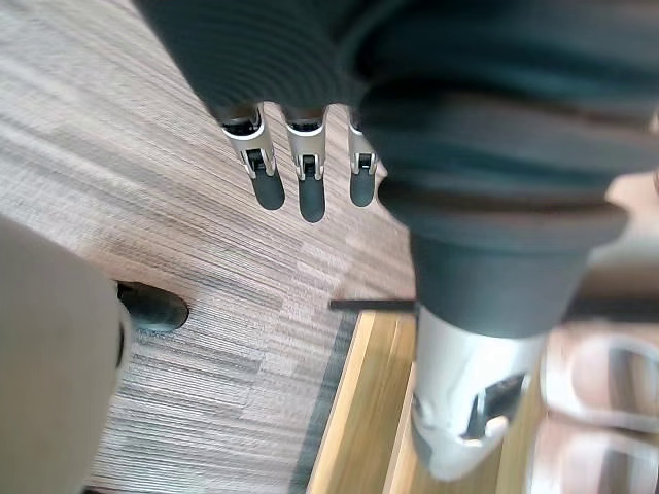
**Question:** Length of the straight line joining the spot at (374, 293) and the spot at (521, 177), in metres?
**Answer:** around 0.710 metres

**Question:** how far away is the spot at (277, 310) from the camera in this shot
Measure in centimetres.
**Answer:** around 62.1 centimetres

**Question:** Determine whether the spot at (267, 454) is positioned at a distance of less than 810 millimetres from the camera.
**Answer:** yes

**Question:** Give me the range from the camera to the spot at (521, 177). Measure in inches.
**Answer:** around 1.9 inches

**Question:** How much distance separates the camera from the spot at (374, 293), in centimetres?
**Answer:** around 74.7 centimetres

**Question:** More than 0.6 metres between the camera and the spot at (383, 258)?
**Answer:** yes

